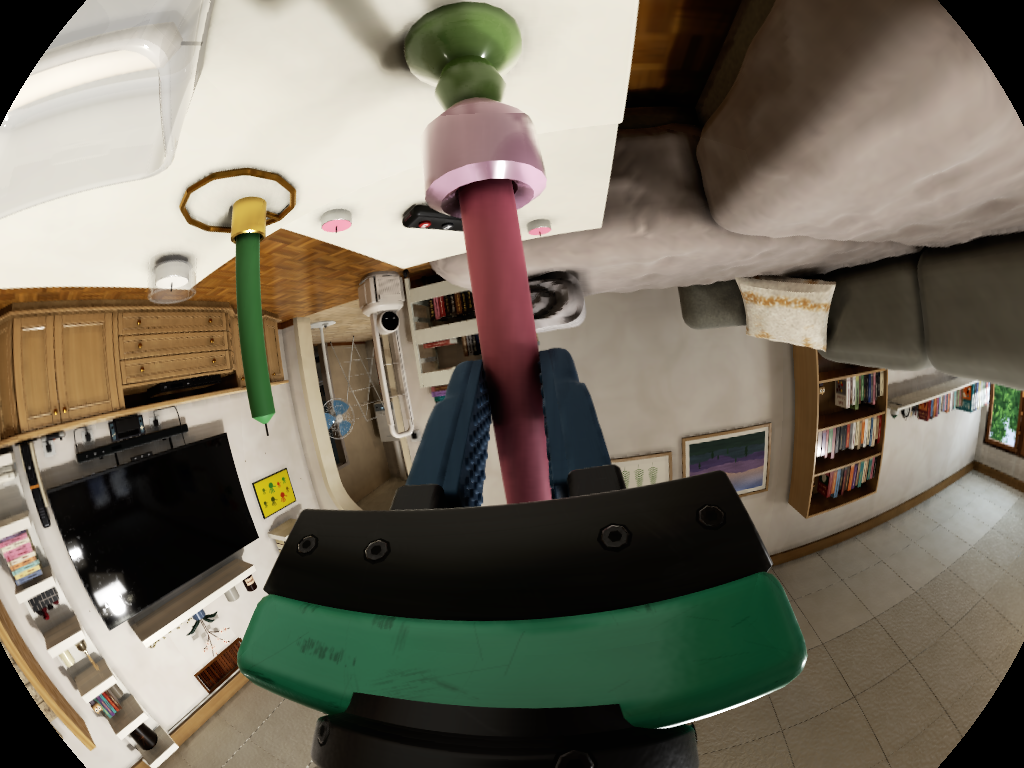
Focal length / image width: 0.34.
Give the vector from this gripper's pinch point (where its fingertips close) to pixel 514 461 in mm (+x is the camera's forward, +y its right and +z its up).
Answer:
(-10, 0, -28)

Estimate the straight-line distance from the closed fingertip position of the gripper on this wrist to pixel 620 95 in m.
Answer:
0.183

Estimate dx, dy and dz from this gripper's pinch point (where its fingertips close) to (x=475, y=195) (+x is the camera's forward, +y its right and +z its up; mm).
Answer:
(-19, -13, 59)

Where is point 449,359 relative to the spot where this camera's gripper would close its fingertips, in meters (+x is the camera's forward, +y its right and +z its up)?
(2.196, -0.425, 0.164)

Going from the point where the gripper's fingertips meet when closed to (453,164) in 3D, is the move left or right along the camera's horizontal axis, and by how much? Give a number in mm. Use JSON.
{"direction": "left", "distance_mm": 19}

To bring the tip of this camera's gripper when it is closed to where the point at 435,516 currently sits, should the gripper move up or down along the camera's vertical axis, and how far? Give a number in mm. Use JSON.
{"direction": "down", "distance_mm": 23}

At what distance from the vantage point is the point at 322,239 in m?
0.396

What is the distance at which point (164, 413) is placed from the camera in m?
1.408

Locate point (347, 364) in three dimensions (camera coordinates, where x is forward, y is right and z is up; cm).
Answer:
(532.5, -274.9, 32.6)

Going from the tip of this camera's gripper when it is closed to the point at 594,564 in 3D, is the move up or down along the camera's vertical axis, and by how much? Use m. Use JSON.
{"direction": "down", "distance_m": 0.026}

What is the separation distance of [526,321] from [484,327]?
0.013 metres

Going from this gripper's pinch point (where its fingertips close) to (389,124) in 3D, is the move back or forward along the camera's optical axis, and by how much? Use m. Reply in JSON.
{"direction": "forward", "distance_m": 0.032}

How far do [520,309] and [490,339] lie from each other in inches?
0.53

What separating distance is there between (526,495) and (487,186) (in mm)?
104

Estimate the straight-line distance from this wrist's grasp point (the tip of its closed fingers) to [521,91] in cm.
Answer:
16.2

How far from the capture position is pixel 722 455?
79.66 inches

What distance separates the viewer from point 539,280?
751 millimetres

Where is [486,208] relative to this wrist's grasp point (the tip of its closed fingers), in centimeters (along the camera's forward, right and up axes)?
(-1.9, -0.9, 5.4)

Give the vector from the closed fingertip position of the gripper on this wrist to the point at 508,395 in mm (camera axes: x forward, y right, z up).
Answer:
(-13, -2, -6)

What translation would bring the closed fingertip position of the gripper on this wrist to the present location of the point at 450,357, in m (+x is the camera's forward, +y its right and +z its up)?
(2.193, -0.418, 0.177)
